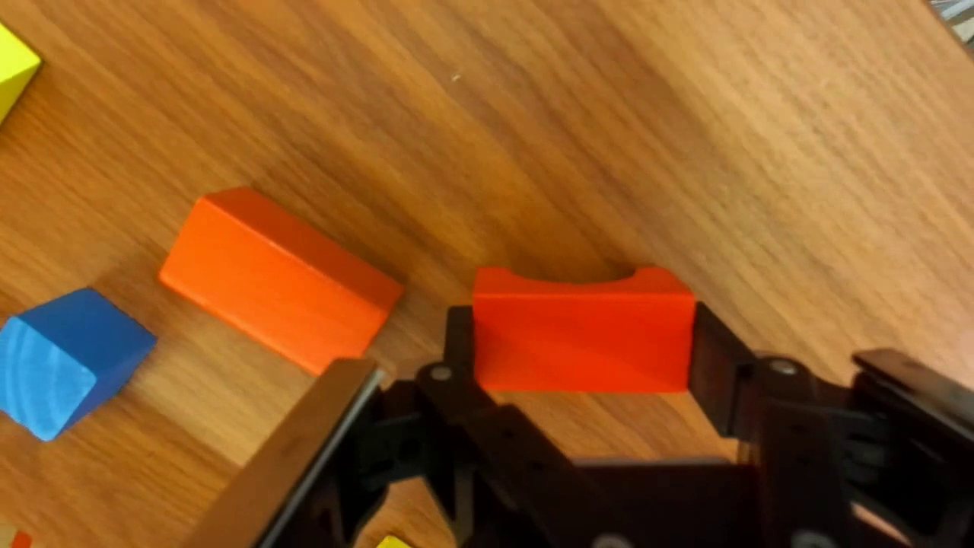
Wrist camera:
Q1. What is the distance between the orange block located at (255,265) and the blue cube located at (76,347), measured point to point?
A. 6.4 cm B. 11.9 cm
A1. A

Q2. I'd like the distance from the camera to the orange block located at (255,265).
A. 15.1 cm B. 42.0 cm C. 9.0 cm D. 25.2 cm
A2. A

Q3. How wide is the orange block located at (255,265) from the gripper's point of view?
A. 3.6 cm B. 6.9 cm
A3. A

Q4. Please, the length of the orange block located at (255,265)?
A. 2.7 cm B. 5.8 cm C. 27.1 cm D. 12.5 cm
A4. B

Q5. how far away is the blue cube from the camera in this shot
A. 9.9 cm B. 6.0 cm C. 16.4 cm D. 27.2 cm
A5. C

